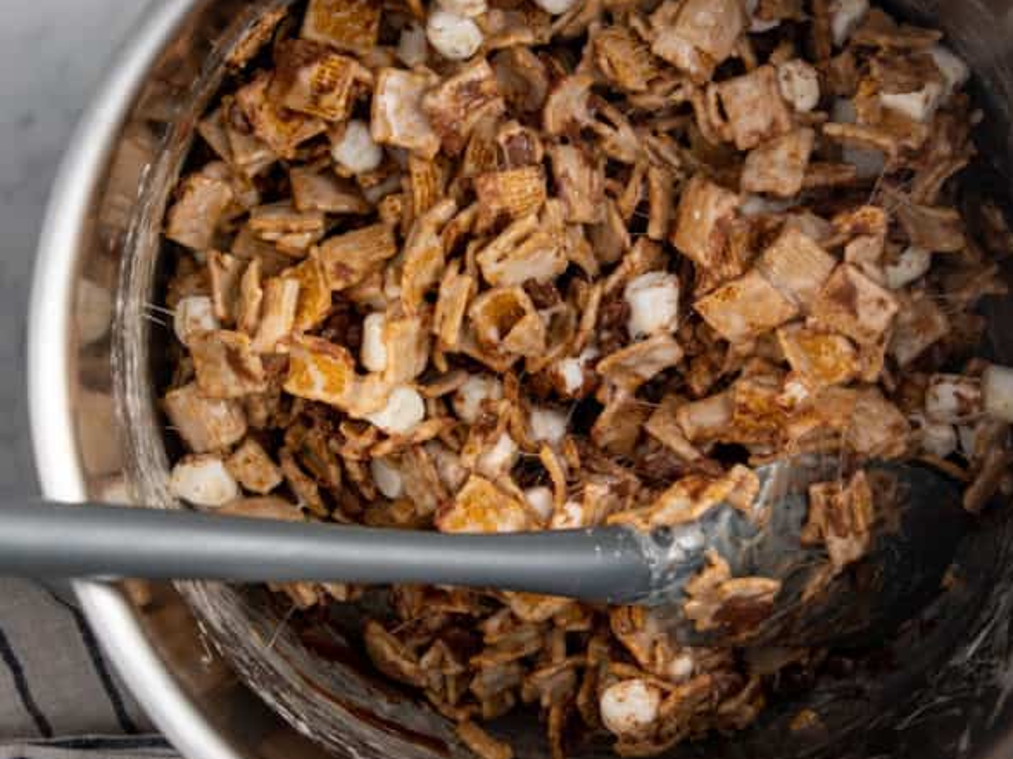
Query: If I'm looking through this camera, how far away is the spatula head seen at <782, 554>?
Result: The camera is 0.62 m from the spatula head seen at <782, 554>.
